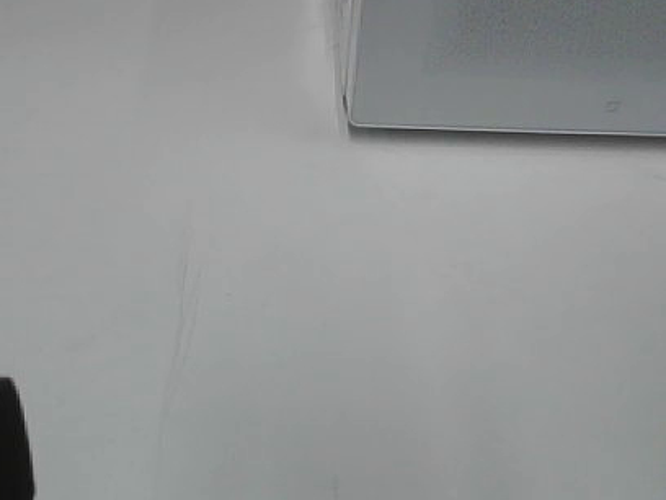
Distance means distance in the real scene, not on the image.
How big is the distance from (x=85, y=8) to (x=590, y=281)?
0.428 meters

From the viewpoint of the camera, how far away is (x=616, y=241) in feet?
1.611

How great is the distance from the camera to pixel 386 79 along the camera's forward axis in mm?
502

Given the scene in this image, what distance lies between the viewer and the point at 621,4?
1.539 ft

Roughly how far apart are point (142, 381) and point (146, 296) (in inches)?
2.13

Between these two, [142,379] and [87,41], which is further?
[87,41]

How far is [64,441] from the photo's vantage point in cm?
39.3

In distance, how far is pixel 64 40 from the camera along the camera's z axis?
1.975 ft

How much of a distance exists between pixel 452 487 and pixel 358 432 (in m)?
0.053

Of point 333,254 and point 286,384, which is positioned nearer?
point 286,384

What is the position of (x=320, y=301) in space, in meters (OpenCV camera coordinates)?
(-0.007, 0.029, 0.453)

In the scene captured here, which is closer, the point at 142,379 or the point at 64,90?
the point at 142,379

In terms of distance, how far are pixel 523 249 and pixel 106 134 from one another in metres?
0.279

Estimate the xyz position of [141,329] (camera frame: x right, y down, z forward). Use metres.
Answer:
(-0.102, 0.042, 0.437)

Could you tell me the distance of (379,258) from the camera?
1.559 ft

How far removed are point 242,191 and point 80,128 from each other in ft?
0.404

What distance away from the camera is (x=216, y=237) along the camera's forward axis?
48.2 centimetres

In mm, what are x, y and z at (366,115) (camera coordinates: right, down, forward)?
(22, -88, 526)

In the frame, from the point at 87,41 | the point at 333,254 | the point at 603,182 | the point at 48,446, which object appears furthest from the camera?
the point at 87,41

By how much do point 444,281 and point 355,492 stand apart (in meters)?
0.138

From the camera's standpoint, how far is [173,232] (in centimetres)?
48.2

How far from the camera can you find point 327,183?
1.689 ft

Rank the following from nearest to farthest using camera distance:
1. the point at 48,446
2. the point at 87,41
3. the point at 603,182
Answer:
the point at 48,446, the point at 603,182, the point at 87,41
